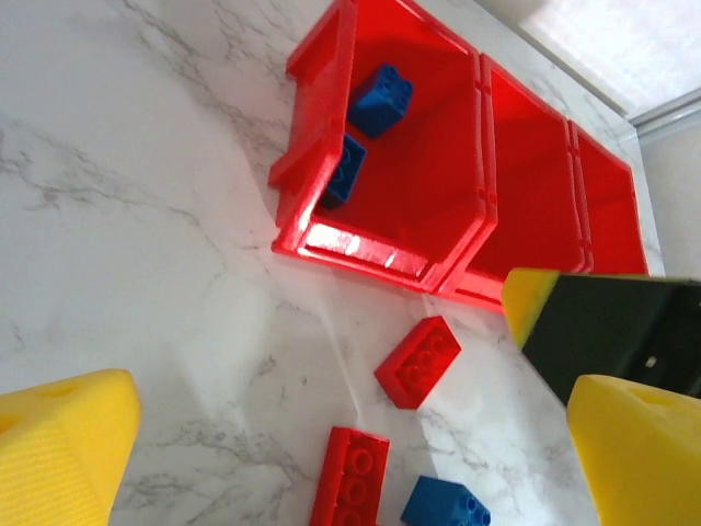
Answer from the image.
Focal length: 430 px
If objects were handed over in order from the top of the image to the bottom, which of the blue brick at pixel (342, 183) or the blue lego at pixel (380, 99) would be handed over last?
the blue brick
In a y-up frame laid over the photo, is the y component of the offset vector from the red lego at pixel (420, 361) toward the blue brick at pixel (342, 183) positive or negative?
positive
